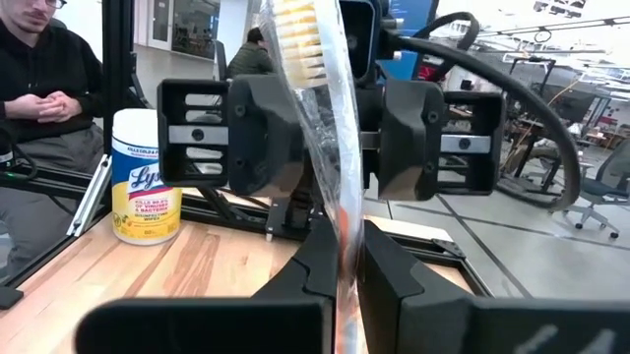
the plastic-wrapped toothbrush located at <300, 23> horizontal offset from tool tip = left: 0.014 m
